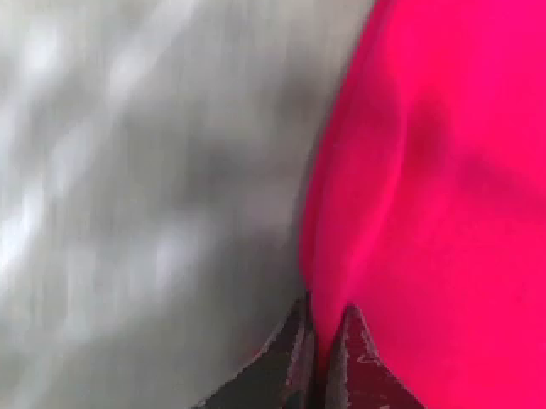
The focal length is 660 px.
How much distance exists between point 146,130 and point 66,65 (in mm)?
18

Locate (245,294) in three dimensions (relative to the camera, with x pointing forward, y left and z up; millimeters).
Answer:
(147, 6, -20)

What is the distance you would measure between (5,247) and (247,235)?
0.152 ft

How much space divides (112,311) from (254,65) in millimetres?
58

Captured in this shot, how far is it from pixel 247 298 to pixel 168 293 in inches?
0.68

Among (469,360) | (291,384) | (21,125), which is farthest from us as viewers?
(469,360)

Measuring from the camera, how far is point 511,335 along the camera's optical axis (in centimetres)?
17.0

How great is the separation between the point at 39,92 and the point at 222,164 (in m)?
0.036

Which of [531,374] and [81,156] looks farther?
[531,374]

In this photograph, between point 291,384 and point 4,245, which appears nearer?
point 291,384

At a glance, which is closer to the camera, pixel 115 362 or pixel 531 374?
pixel 115 362

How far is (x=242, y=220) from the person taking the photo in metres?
0.143

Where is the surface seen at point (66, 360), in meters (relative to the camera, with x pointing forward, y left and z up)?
(0.140, 0.042, -0.032)

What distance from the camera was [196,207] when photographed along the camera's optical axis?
0.456 feet

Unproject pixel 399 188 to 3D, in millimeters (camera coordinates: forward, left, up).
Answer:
(147, -29, 4)

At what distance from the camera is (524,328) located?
0.170m

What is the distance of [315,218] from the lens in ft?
0.483

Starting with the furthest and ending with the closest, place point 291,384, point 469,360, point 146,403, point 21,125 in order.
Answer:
point 469,360 → point 146,403 → point 21,125 → point 291,384

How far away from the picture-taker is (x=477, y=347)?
168 mm

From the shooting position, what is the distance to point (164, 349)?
145 mm

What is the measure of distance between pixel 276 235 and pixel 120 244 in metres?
0.032

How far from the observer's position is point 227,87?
135 mm

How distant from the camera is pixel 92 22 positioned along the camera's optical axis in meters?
0.125
